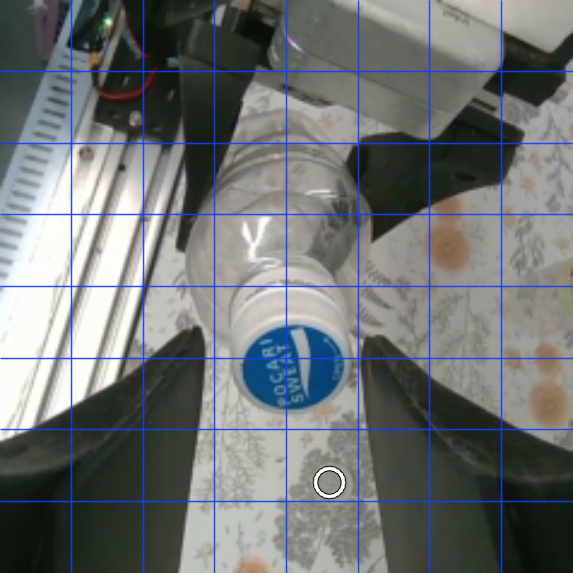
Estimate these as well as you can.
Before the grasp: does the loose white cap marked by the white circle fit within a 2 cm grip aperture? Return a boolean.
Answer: false
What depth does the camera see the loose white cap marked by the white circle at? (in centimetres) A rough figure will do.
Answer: Along the camera's viewing axis, the loose white cap marked by the white circle is 48 cm out.
